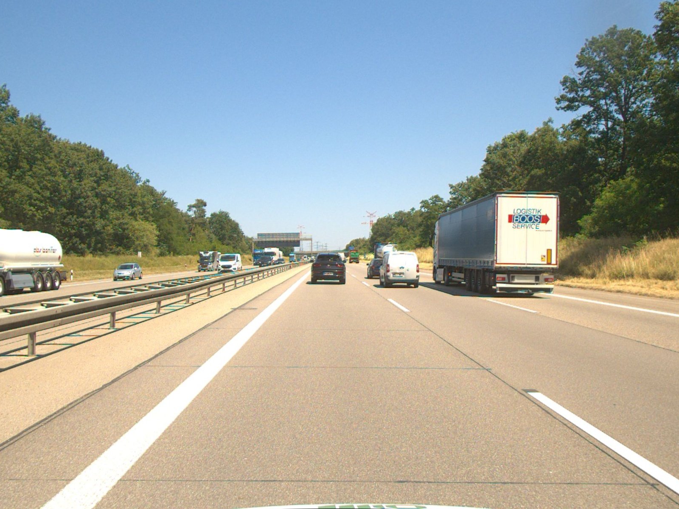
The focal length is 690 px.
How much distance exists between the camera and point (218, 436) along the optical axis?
597cm

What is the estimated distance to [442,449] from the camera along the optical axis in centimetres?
550

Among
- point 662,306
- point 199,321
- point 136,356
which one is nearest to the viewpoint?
point 136,356

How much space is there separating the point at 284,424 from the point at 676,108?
4312 cm

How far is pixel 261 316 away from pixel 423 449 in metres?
12.5

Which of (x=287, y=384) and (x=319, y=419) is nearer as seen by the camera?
(x=319, y=419)

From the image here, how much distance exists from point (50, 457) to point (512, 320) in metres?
13.8

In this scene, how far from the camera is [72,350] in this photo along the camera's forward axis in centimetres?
1133

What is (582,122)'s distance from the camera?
6348 cm

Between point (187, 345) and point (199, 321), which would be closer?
point (187, 345)

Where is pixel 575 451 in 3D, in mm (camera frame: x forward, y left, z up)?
(5539, -1902, -1509)

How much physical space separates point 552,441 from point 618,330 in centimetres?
1010

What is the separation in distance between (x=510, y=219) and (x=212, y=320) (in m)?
14.0

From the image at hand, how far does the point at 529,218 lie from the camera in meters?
26.5

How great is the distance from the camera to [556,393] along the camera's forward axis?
25.7 ft

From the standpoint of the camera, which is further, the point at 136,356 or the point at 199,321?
the point at 199,321

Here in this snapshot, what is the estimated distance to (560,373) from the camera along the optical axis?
30.5ft

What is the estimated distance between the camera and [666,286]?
100 feet

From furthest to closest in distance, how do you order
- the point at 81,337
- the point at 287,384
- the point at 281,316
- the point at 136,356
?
the point at 281,316
the point at 81,337
the point at 136,356
the point at 287,384

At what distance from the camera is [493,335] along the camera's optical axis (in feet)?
45.7

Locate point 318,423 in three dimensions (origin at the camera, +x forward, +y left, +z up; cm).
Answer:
(656, 20, -154)

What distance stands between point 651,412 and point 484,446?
238 centimetres

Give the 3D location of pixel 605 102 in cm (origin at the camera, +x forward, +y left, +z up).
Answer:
(6713, -2606, 1422)
